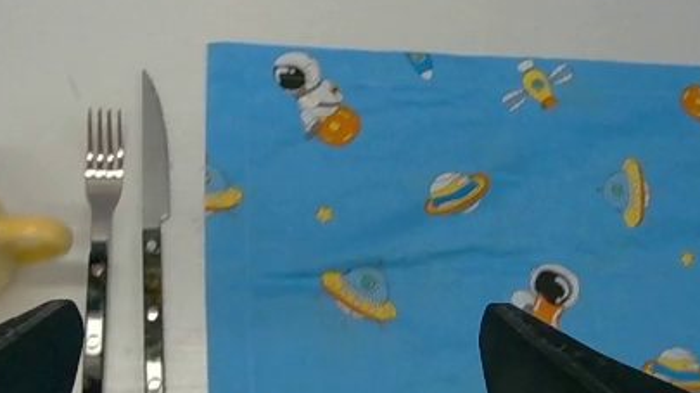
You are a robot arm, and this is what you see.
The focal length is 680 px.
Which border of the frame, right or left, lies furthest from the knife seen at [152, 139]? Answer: Right.
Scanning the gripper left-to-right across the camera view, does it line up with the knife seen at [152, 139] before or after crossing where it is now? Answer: Before.
